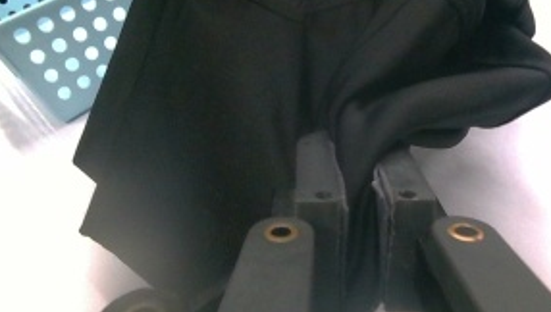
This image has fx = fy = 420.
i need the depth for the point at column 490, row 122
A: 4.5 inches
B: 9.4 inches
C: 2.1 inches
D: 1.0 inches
A
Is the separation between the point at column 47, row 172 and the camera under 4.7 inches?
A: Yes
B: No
B
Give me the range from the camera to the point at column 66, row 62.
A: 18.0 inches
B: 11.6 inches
B
